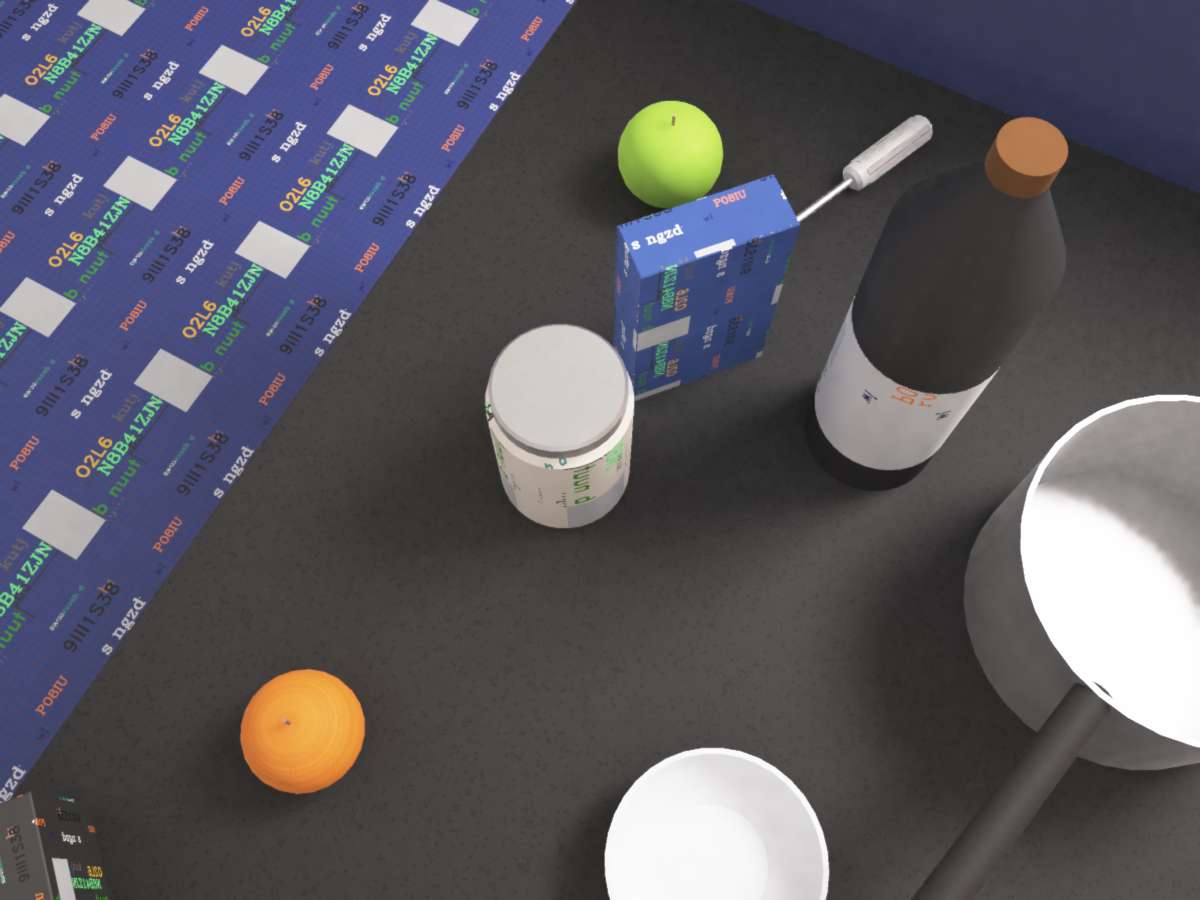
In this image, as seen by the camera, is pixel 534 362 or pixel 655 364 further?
pixel 655 364

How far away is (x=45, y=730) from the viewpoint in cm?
141.7

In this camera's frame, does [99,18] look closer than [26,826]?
No

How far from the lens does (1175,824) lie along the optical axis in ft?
2.212

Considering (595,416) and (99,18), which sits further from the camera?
(99,18)

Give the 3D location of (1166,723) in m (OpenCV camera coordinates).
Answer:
(0.346, 0.167, 0.692)

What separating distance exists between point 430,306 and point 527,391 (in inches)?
7.96

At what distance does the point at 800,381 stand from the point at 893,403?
0.155m

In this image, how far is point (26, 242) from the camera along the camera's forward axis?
5.508ft

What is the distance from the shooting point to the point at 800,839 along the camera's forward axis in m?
0.651

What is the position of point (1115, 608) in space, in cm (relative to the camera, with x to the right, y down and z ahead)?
(32.7, 10.0, 71.9)

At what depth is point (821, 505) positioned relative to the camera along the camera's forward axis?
74.8 cm

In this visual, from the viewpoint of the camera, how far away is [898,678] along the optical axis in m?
0.706

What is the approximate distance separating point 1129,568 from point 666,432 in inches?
12.22

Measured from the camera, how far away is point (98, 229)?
1.687 meters

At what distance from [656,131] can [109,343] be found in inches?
44.12

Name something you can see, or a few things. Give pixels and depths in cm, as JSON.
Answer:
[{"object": "bottle", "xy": [940, 309], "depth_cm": 53.6}, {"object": "box", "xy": [700, 284], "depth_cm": 65.5}]

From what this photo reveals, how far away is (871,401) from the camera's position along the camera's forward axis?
642 millimetres
